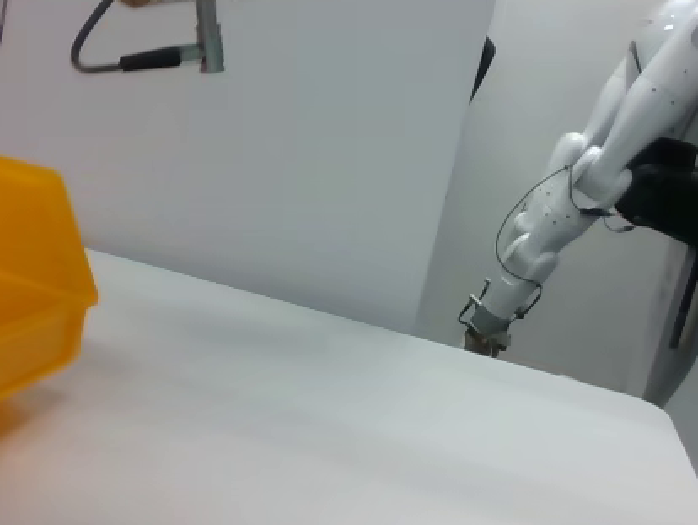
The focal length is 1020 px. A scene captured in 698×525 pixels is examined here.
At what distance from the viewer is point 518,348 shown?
2.608 meters

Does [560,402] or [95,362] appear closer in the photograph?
[95,362]

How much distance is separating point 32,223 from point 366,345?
0.312m

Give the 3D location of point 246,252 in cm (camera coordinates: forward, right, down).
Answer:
(86.8, -8.7, -0.8)

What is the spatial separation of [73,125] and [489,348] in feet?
4.340

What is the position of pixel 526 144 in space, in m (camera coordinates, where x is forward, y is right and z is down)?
(2.509, 0.429, -0.286)

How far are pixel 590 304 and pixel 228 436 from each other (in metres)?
2.110

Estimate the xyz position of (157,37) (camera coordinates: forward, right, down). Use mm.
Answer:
(836, -158, -186)

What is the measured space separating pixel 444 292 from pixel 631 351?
18.45 inches

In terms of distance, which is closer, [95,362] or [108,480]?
[108,480]

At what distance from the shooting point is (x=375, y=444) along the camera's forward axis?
1.947 ft

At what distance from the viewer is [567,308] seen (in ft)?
8.436

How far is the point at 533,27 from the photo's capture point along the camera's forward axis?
8.029 feet

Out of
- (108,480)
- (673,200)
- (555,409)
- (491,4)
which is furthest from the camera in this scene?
(673,200)

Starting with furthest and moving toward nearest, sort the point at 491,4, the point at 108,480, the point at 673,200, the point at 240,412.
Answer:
1. the point at 673,200
2. the point at 491,4
3. the point at 240,412
4. the point at 108,480

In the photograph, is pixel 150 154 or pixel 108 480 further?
pixel 150 154

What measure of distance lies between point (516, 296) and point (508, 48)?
30.12 inches

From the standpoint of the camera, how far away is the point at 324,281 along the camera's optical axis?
86.9 cm

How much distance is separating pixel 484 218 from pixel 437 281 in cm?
19.6

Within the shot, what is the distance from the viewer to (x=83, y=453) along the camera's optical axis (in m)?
0.497

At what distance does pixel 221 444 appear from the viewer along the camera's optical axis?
544mm

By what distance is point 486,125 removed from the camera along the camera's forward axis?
250.8 cm

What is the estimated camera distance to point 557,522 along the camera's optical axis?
554 millimetres
